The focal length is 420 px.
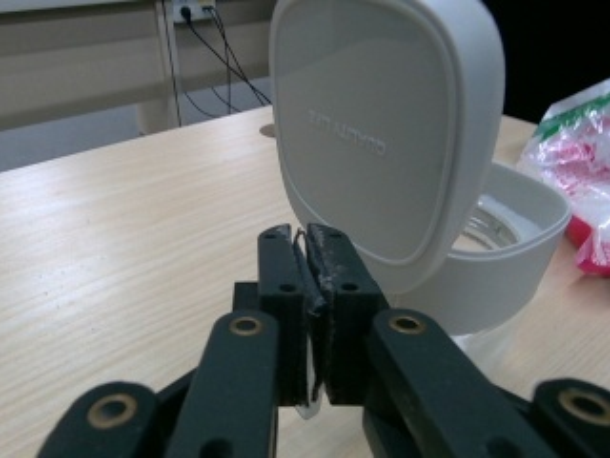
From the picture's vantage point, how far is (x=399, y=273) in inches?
4.74

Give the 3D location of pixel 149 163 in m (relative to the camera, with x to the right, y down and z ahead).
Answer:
(-0.160, -0.067, 0.411)

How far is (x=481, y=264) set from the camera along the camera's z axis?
13.6 cm

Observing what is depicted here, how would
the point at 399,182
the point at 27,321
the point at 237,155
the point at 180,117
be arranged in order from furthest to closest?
the point at 180,117 → the point at 237,155 → the point at 27,321 → the point at 399,182

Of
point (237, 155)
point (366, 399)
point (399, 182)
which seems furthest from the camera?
point (237, 155)

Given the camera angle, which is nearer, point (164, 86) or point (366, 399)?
point (366, 399)

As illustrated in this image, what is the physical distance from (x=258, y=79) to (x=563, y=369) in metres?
1.706

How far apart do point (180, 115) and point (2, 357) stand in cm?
158.7

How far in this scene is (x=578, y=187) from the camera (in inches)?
12.16

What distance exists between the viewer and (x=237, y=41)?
1612mm

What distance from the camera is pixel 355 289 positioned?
82mm

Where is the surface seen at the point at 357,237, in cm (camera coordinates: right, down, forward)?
(1.4, 0.2, 11.5)

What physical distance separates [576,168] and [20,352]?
0.402 metres

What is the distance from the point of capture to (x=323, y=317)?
8.3cm

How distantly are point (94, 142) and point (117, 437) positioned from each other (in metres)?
2.346

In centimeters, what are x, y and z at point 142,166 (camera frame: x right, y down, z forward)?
(-16.5, -6.3, 40.6)

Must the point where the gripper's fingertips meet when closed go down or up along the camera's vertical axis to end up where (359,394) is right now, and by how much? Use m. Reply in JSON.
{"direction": "down", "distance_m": 0.025}

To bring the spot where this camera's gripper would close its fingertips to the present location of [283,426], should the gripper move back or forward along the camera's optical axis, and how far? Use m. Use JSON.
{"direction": "forward", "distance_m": 0.077}

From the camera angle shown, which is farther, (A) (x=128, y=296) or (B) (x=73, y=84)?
(B) (x=73, y=84)

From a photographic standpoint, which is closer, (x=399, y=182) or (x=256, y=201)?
(x=399, y=182)

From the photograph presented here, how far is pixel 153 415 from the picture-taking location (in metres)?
0.053

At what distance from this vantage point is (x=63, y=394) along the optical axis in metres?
0.196

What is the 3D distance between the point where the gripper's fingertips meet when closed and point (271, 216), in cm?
22.4

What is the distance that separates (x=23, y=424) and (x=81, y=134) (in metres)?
2.186

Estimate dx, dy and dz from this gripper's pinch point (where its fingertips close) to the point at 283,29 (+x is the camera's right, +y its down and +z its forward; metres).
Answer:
(-0.006, -0.066, 0.007)

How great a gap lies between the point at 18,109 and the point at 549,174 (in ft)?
5.226

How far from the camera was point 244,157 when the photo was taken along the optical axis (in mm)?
427
